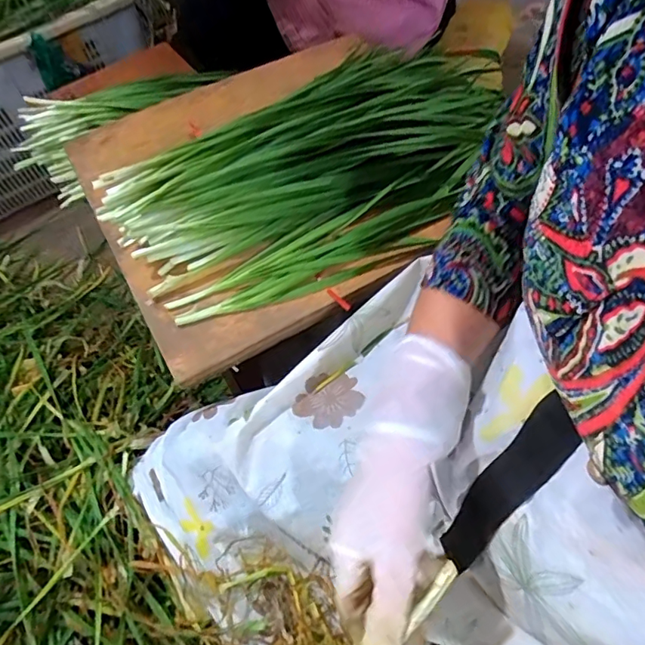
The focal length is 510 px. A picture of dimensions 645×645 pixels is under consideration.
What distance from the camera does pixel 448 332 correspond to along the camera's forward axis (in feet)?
1.130

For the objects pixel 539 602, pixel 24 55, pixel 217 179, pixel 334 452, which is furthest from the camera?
pixel 24 55

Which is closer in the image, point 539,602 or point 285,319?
point 539,602

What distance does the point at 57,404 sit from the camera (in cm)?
79.2

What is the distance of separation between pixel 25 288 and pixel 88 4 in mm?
546

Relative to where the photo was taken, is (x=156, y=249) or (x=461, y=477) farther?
(x=156, y=249)

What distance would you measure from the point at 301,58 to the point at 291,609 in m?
0.670

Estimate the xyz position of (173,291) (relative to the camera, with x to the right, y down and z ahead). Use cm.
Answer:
(-15.2, -3.1, 51.6)

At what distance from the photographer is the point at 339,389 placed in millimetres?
471

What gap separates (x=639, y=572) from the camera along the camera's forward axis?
0.250 m

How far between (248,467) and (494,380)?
0.230 metres

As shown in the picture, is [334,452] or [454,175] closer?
[334,452]

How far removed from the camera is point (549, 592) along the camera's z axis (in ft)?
0.996

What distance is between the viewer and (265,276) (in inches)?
20.23

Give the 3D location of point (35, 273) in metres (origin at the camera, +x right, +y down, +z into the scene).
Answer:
(-0.615, -0.106, 1.085)

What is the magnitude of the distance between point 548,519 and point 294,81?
0.614 meters

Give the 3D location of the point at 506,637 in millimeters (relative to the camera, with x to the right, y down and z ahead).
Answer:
(127, 219, 351)

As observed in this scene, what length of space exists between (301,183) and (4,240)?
0.929 m

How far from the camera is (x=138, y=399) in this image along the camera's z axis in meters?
0.825

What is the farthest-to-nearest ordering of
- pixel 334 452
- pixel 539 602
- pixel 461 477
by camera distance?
pixel 334 452 → pixel 461 477 → pixel 539 602

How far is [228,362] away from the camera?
49.1 cm

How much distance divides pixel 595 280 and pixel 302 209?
14.38 inches

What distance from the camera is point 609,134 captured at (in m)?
0.194
